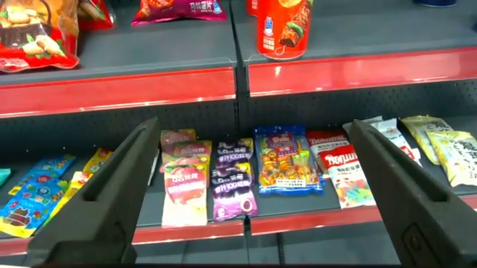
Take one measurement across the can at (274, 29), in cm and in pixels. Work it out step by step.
Actual size ≈ 6.2 cm
Opposite edges: (257, 29), (308, 29)
Size in pixels = 308 - 257 = 51 px
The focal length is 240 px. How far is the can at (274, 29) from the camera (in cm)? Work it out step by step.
Distance = focal length · actual size / size in pixels = 240 · 6.2 / 51 = 29.2 cm
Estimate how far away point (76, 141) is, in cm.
74.4
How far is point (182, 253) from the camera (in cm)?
92.0
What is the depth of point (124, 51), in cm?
34.7
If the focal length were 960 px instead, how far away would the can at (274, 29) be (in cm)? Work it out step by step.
Distance = focal length · actual size / size in pixels = 960 · 6.2 / 51 = 116.7 cm
